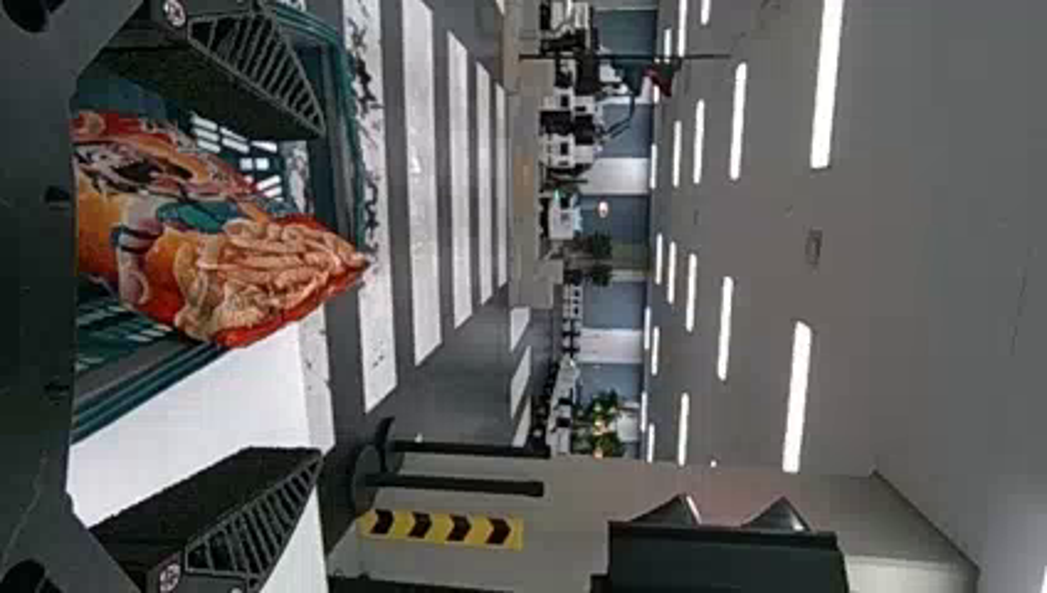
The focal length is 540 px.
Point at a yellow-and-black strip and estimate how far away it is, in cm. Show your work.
Pixel: (408, 525)
Edge pixels: (359, 523), (521, 534)
Span in pixels = sqrt((521 - 359)**2 + (534 - 523)**2) = 162 px
Actual span ~ 78.3 cm
Distance = focal length * actual span / span in pixels = 540 * 78.3 / 162 = 261.0 cm
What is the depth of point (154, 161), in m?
0.323
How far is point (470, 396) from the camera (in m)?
4.832
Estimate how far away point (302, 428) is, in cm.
66.5
